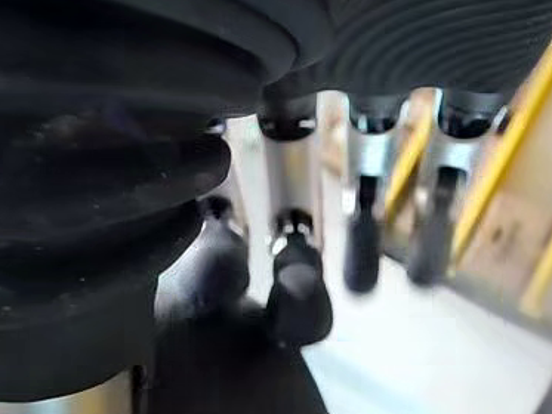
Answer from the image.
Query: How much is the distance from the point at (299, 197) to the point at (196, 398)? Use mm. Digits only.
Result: 69
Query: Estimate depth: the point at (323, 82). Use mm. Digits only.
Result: 98
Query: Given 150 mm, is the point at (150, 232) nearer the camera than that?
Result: Yep
